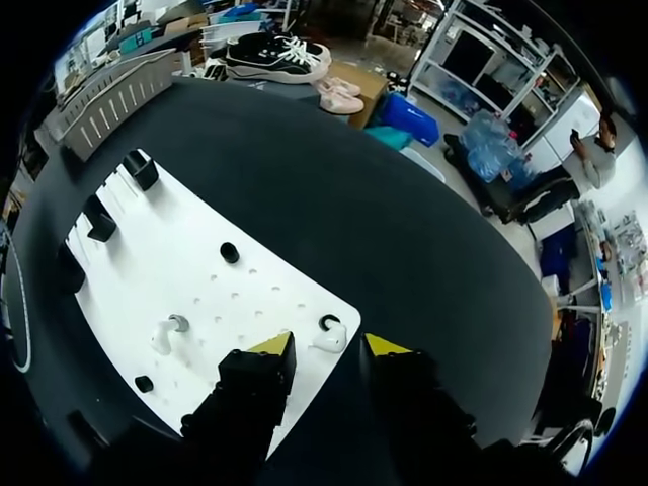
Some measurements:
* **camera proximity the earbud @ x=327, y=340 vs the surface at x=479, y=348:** The earbud @ x=327, y=340
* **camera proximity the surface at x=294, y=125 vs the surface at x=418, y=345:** The surface at x=418, y=345
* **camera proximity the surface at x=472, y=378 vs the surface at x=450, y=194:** The surface at x=472, y=378
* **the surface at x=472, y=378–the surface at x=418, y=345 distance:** 3.3 inches
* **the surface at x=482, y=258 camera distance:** 7.8 inches
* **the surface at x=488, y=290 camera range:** 7.3 inches
